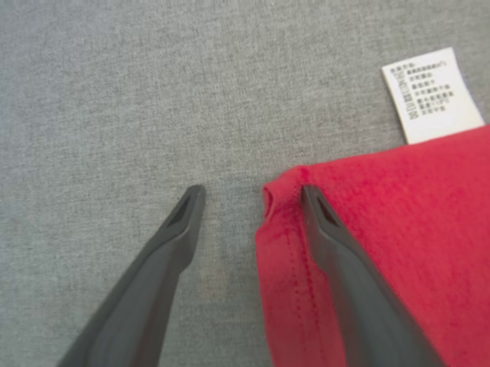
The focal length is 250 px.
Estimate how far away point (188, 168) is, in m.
0.10
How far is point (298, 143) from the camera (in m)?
0.10
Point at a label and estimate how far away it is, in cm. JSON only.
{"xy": [432, 93], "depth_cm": 9.1}
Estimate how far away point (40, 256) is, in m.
0.11
